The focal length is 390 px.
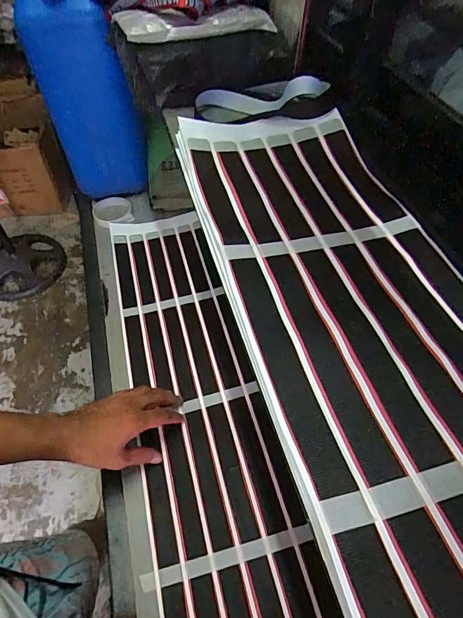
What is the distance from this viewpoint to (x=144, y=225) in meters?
0.868

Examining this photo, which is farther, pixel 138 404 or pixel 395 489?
pixel 138 404

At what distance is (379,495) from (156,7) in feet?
2.004

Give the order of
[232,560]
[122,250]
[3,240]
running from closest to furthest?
1. [232,560]
2. [122,250]
3. [3,240]

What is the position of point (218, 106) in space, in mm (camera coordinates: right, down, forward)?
(-19, -313, 602)

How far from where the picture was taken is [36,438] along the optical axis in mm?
439

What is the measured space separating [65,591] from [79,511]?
0.833 meters

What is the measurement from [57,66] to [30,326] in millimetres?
1177

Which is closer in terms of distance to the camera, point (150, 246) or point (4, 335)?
point (150, 246)

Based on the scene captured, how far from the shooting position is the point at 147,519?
516 mm

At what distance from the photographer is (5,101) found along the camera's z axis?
203.1 centimetres

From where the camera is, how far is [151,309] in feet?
2.399

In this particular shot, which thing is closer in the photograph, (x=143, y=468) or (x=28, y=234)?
(x=143, y=468)

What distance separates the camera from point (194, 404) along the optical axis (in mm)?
609

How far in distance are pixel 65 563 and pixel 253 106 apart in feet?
2.415

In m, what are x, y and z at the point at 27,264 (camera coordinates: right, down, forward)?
(-0.976, -0.210, 1.861)

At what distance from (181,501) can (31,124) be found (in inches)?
89.58

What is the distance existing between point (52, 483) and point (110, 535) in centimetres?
89.0

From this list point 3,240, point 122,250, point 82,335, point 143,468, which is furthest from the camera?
point 3,240

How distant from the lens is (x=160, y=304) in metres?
0.737

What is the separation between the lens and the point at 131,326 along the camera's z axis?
2.409 ft

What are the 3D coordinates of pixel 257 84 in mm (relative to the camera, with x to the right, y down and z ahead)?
(39, -338, 588)

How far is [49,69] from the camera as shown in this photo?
33.43 inches
